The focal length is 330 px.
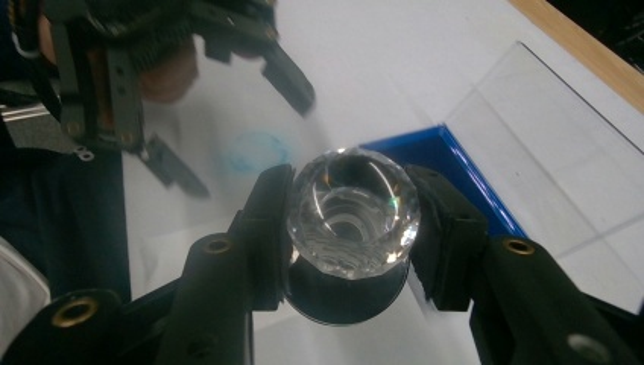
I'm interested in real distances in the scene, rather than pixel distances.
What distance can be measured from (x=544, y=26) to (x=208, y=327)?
0.565 meters

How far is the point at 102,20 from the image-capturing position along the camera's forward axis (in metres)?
0.153

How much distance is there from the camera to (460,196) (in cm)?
8.4

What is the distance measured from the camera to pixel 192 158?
271 mm

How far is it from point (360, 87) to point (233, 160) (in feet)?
0.489

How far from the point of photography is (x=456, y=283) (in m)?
0.078

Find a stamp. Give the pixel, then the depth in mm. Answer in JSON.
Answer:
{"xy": [351, 221], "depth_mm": 85}

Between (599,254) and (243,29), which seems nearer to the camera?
(243,29)

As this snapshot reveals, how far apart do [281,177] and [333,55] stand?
29.4cm

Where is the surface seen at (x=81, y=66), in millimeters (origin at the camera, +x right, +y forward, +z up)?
(-114, 156, 55)

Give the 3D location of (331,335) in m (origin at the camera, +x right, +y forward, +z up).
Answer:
(0.007, 0.206, -0.096)

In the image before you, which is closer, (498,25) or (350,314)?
(350,314)

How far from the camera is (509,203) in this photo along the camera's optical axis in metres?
0.270

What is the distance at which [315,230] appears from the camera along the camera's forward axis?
0.083 metres

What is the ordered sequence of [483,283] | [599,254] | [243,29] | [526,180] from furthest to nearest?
[526,180] → [599,254] → [243,29] → [483,283]

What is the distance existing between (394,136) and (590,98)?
245 mm

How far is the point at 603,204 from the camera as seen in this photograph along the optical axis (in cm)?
27.7

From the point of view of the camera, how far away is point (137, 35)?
16.4cm
